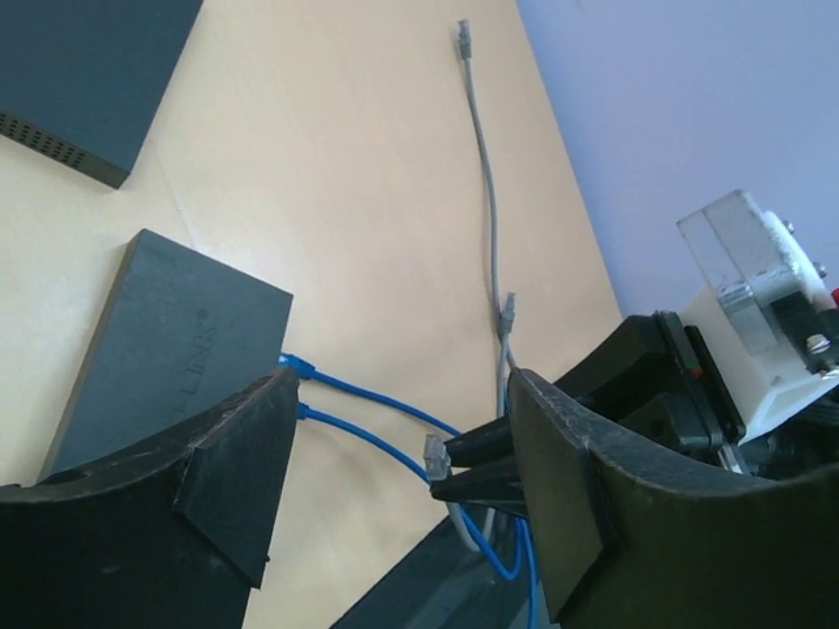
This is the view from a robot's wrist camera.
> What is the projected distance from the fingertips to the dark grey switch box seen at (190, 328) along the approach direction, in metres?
In the gripper's forward direction, the gap from the tips to the dark grey switch box seen at (190, 328) measures 0.097m.
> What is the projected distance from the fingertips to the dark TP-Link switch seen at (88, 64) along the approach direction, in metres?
In the gripper's forward direction, the gap from the tips to the dark TP-Link switch seen at (88, 64) measures 0.201m.
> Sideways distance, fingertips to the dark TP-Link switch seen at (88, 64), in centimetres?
Lining my fingers up with the dark TP-Link switch seen at (88, 64) takes a sideways move of 17.5cm left.
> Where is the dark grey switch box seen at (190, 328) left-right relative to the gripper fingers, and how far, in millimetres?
The lateral offset of the dark grey switch box seen at (190, 328) from the gripper fingertips is 125mm left.
